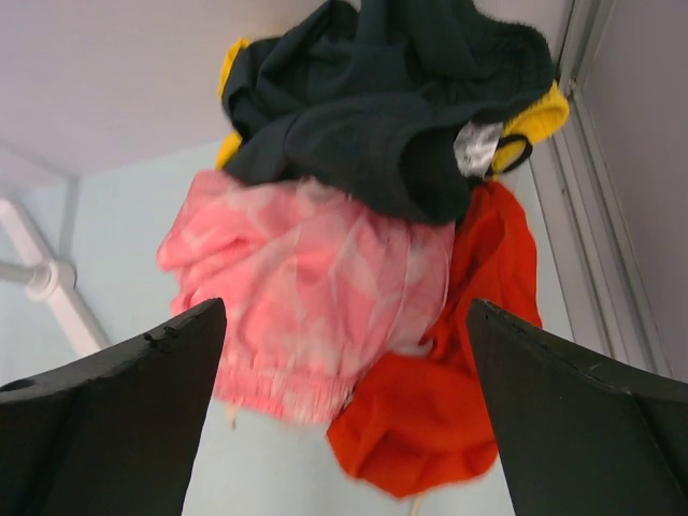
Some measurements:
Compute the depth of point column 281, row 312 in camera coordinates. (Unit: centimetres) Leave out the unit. 28.7
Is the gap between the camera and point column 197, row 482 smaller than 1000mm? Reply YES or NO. YES
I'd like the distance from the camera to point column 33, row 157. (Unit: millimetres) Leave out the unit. 570
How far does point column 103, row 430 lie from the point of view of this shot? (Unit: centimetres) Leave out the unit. 7.8
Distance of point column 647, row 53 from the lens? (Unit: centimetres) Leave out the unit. 33.9
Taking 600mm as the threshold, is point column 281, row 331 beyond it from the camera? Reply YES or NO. NO
